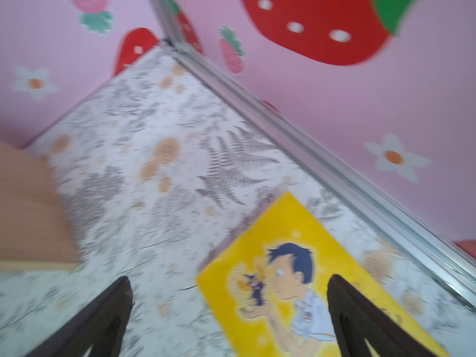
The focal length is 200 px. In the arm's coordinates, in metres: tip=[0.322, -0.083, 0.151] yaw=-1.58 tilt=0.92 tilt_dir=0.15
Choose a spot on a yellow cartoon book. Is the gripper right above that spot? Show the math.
Yellow cartoon book: pixel (261, 284)
Where the gripper would land: (253, 281)
Gap right in the picture: about 0.007 m
Gap up in the picture: about -0.003 m
Picture right, in the arm's axes = (cos(yaw), sin(yaw)) = (cos(-1.58), sin(-1.58)) = (-0.009, -1.000)
Picture up, in the arm's axes = (-sin(yaw), cos(yaw)) = (1.000, -0.009)
Move = gap right * picture right + gap up * picture up = 0.007 * (-0.009, -1.000) + (-0.003) * (1.000, -0.009) = (-0.003, -0.007) m
New position = tip + move = (0.322, -0.083) + (-0.003, -0.007) = (0.319, -0.090) m
Length of the move = sqrt((-0.003)^2 + (-0.007)^2) = 0.008 m
Lined up (within 0.02 m)? 0.008 < 0.02, so yes
